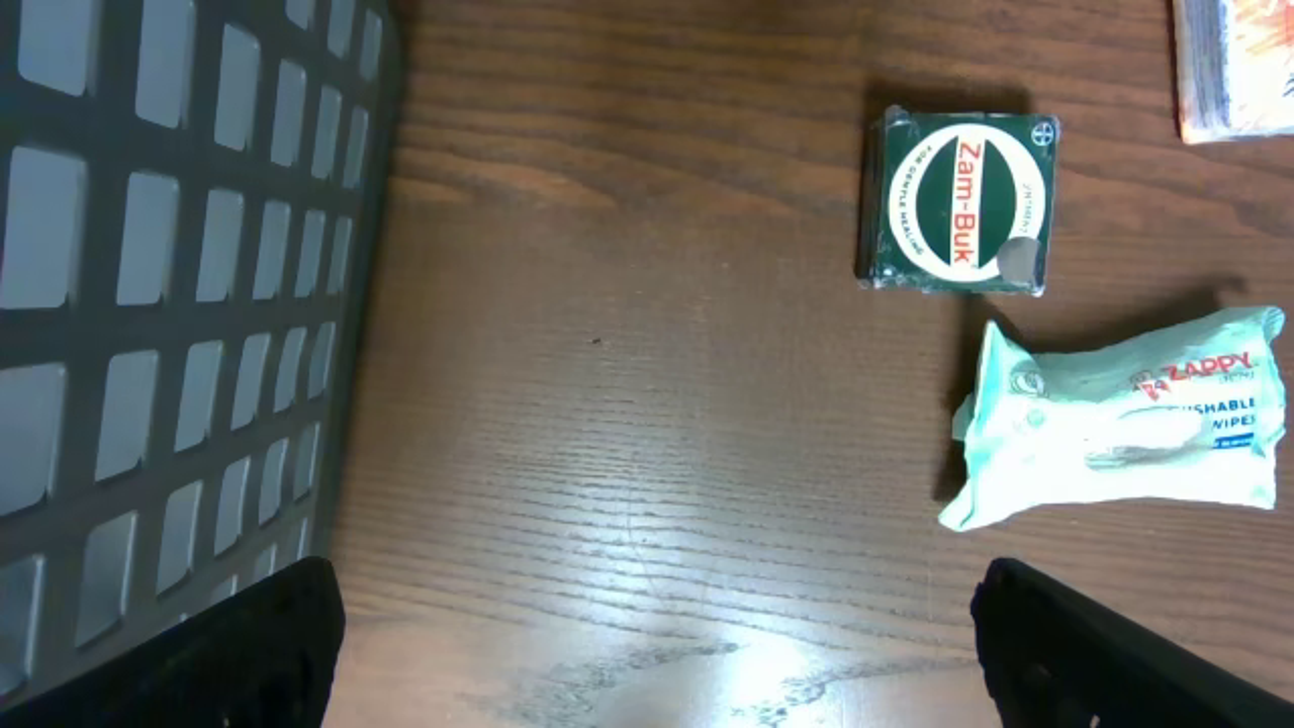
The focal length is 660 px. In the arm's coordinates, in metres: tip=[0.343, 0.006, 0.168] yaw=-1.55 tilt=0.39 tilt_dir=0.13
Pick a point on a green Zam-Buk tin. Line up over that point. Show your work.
Green Zam-Buk tin: pixel (959, 168)
Where the gripper would land: (667, 417)
Error right in the picture ≈ 0.103 m
Error up in the picture ≈ 0.095 m
Picture right, in the arm's axes = (cos(yaw), sin(yaw)) = (cos(-1.55), sin(-1.55)) = (0.021, -1.000)
Picture up, in the arm's axes = (-sin(yaw), cos(yaw)) = (1.000, 0.021)
Move = error right * picture right + error up * picture up = 0.103 * (0.021, -1.000) + 0.095 * (1.000, 0.021) = (0.097, -0.101) m
New position = tip + move = (0.343, 0.006) + (0.097, -0.101) = (0.440, -0.095) m
Distance to move = sqrt(0.097^2 + (-0.101)^2) = 0.140 m
Lined up to begin with (within 0.02 m)? 0.140 >= 0.02, so no
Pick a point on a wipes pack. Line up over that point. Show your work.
Wipes pack: pixel (1143, 417)
Where the gripper would land: (667, 417)
Error right in the picture ≈ 0.165 m
Error up in the picture ≈ 0.009 m
Picture right, in the arm's axes = (cos(yaw), sin(yaw)) = (cos(-1.55), sin(-1.55)) = (0.021, -1.000)
Picture up, in the arm's axes = (-sin(yaw), cos(yaw)) = (1.000, 0.021)
Move = error right * picture right + error up * picture up = 0.165 * (0.021, -1.000) + 0.009 * (1.000, 0.021) = (0.012, -0.165) m
New position = tip + move = (0.343, 0.006) + (0.012, -0.165) = (0.355, -0.159) m
Distance to move = sqrt(0.012^2 + (-0.165)^2) = 0.165 m
Lined up to begin with (within 0.02 m)? 0.165 >= 0.02, so no
